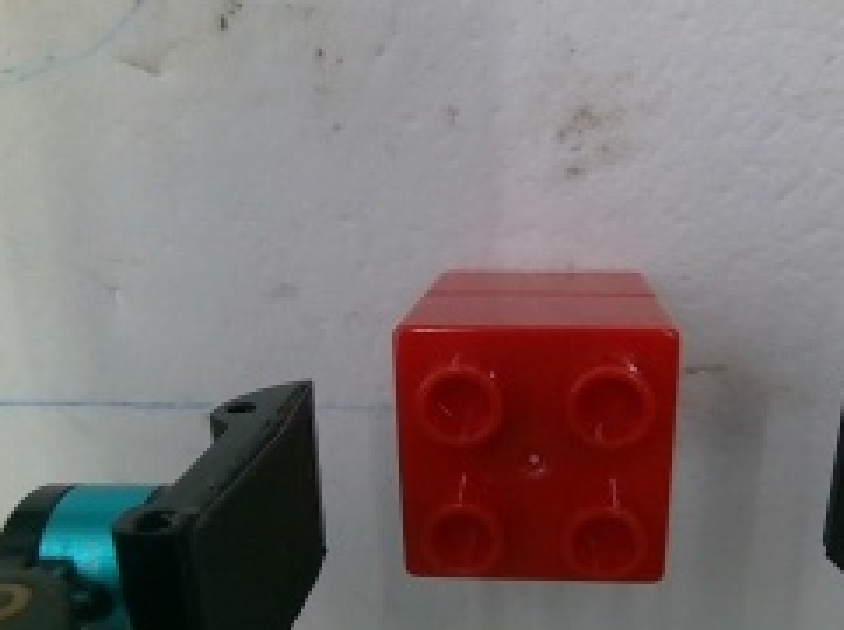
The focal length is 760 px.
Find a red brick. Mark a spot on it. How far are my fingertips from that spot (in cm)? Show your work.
Where the fingertips would meet: pixel (565, 446), depth ~ 11.4 cm
Red brick: pixel (537, 428), depth ~ 8.5 cm
Forward = object depth - fingertip depth = 8.5 - 11.4 = -2.9 cm
Right of the fingertips ~ -0.6 cm
Down from the fingertips ~ -0.4 cm
Distance = sqrt(forward**2 + right**2 + down**2) = sqrt((-2.9)**2 + (-0.6)**2 + (-0.4)**2) = 3.0 cm
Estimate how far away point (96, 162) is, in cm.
11.8
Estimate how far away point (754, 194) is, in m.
0.114
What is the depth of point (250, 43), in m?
0.111
